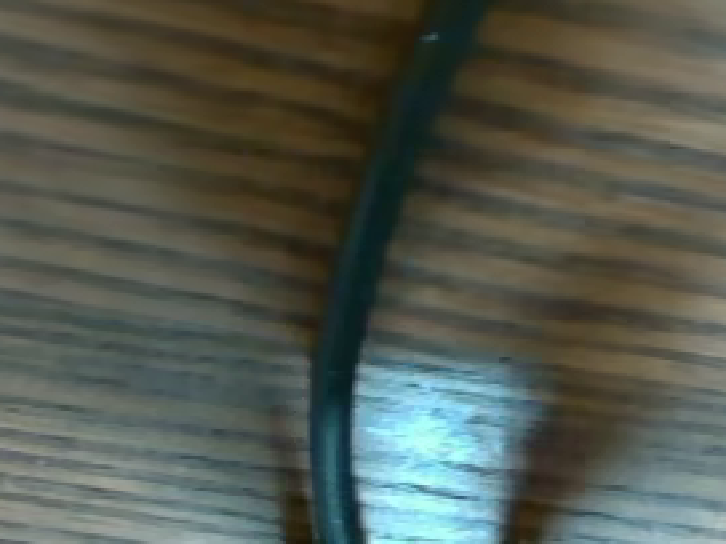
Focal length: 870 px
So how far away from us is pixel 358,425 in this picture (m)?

0.084 meters

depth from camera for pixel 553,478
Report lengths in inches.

3.3 inches

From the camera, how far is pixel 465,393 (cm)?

8.0 centimeters

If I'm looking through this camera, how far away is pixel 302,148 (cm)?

7.0 centimeters

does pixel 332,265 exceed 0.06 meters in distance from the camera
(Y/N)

Y

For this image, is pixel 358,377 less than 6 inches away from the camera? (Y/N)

Y

